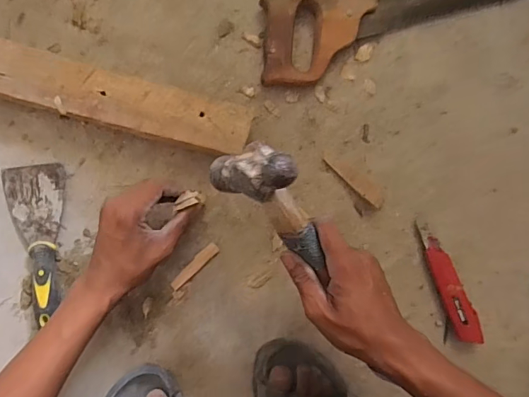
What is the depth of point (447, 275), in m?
0.535
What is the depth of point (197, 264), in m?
0.520
